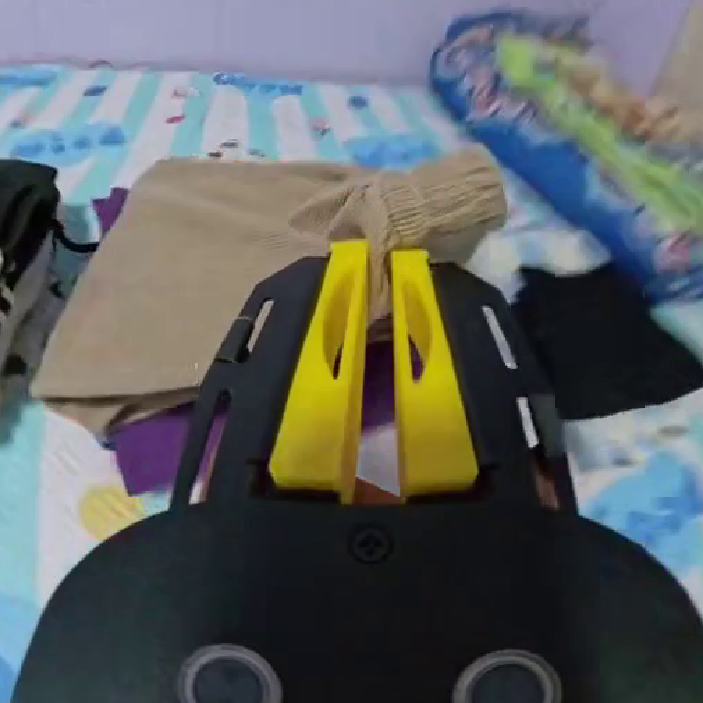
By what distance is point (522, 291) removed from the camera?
1.651 feet

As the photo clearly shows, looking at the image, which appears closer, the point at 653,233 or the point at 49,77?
the point at 653,233

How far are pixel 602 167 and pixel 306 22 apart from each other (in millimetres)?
953

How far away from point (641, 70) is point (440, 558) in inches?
60.40

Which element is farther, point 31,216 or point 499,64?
point 499,64

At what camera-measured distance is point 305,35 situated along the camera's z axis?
92.4 centimetres

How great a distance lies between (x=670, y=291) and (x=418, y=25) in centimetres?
109.7

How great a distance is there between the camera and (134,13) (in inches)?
29.50

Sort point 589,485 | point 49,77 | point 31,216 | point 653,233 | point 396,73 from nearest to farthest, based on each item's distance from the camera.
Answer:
point 31,216
point 589,485
point 653,233
point 49,77
point 396,73

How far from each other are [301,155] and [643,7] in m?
1.34

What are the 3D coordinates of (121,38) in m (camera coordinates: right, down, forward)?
(-0.733, -0.870, 0.799)

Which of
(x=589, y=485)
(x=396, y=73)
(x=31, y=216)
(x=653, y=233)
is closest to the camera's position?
(x=31, y=216)

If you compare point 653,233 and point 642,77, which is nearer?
point 653,233

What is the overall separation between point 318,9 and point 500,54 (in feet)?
1.91

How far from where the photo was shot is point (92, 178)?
0.59m

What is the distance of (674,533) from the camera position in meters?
0.41

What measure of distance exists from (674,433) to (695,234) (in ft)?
1.26

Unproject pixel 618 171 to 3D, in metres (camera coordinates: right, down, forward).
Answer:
(0.564, -0.343, 0.634)

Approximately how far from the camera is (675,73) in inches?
28.28

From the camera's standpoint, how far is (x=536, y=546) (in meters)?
0.05

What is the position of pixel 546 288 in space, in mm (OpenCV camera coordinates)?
(277, -78, 511)

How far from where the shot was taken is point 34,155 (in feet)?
1.97

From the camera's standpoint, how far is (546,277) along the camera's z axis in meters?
0.52
